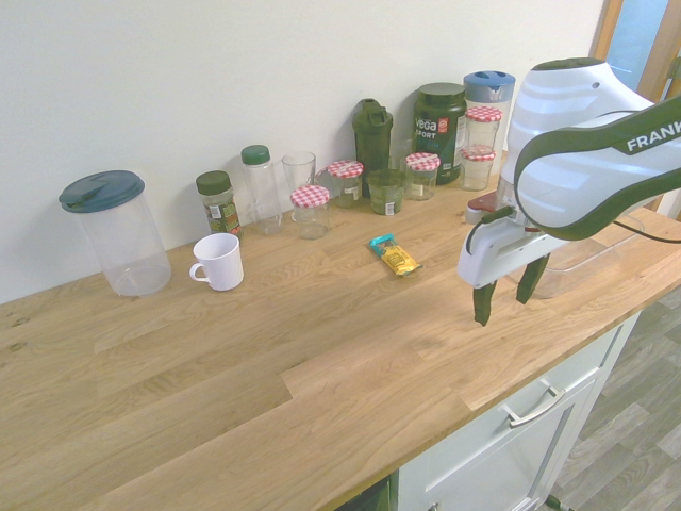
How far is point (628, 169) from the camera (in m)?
0.313
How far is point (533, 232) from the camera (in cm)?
51.3
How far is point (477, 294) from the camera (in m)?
0.582
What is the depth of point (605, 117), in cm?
37.7
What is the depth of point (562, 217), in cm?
35.8
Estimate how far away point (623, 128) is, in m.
0.310
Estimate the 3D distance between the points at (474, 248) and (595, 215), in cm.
17.0
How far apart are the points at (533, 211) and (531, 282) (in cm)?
27.3
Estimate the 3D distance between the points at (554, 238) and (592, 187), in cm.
25.1
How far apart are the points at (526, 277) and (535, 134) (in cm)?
25.1
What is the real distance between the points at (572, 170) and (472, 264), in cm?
18.9
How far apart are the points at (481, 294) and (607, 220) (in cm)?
24.7
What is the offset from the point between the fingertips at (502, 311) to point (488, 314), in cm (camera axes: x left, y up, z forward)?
3.6, 0.1, -4.1
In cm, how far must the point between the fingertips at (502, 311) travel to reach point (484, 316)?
5.5
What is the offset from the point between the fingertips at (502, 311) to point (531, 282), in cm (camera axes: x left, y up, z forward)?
-3.7, 4.4, -1.4
